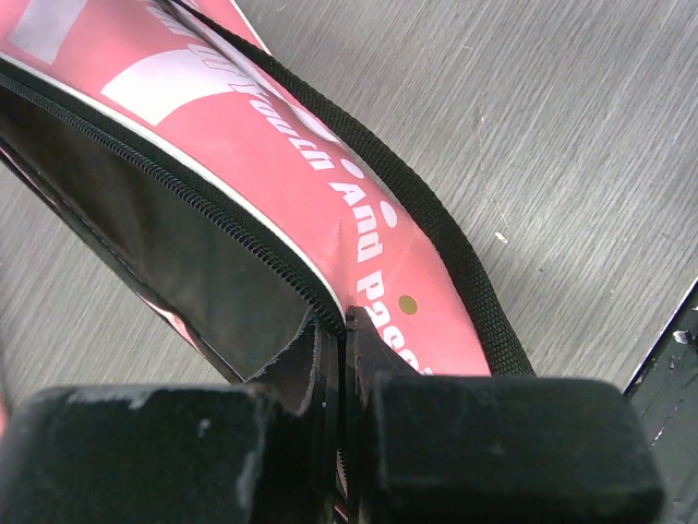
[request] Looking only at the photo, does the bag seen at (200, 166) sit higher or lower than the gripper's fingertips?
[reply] higher
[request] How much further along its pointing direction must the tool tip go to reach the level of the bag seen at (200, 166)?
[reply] 3.2 centimeters
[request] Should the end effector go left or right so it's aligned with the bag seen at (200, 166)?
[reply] left
